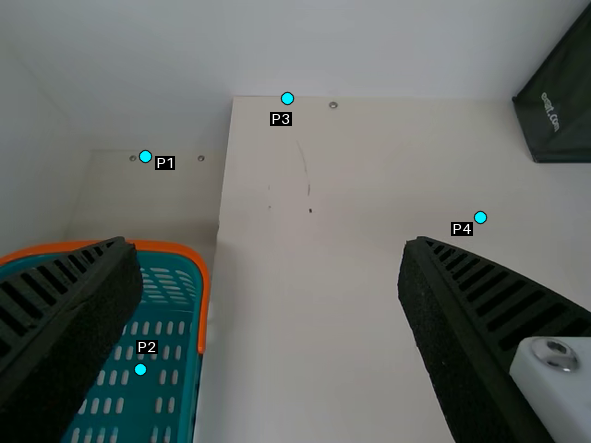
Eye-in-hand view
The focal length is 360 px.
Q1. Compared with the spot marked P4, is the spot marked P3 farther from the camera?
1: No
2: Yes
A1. 2

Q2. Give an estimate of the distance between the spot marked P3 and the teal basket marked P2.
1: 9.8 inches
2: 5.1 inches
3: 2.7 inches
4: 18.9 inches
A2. 4

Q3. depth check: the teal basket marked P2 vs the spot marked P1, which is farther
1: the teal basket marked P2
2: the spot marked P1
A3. 2

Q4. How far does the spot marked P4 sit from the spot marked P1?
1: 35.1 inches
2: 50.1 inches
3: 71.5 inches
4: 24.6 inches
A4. 4

